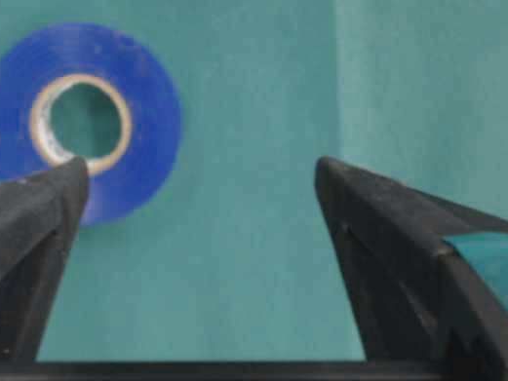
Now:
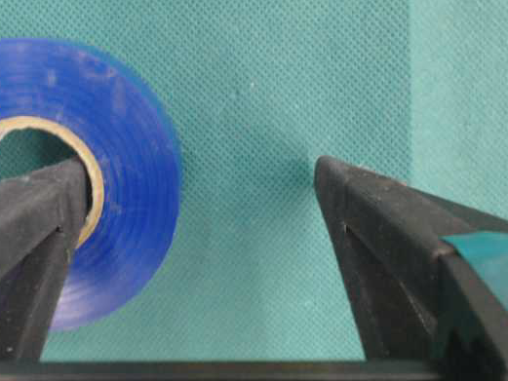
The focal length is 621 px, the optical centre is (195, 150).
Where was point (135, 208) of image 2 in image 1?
[151, 136]
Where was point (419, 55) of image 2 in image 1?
[343, 36]
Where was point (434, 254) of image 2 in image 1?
on the gripper
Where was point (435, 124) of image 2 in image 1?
[355, 84]
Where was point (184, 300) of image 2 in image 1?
[183, 209]
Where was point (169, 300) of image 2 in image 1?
[172, 209]
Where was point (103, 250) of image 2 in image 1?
[130, 165]
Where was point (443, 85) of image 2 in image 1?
[359, 57]
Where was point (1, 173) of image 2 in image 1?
[57, 118]
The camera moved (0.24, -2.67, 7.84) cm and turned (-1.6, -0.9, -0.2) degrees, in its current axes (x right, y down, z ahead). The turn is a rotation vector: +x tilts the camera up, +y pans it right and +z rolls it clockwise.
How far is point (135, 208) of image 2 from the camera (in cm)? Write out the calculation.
Same point in image 1: (151, 136)
Lens distortion: small
Corrected for the turn = (151, 136) rotated by (1.6, 0.9, 0.2) degrees = (161, 119)
Disparity in y = 119 - 208 = -89 px
Pixels from centre = 119 - 150 = -31 px
Depth = (focal length * move down - pixels from centre * move ahead) / disparity = (621 * (-2.67) - (-31) * 7.84) / (-89) = (-1658.07 - (-243.04)) / (-89) = -1415.03 / (-89) = 15.9 cm
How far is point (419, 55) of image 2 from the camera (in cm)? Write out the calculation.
Same point in image 1: (343, 36)
Lens distortion: small
Corrected for the turn = (343, 36) rotated by (1.6, 0.9, 0.2) degrees = (355, 18)
Disparity in x = 355 - 419 = -64 px
Pixels from centre = 355 - 195 = 160 px
Depth = (focal length * move right - pixels from centre * move ahead) / disparity = (621 * 0.24 - 160 * 7.84) / (-64) = (149.04 - 1254.4) / (-64) = -1105.36 / (-64) = 17.3 cm
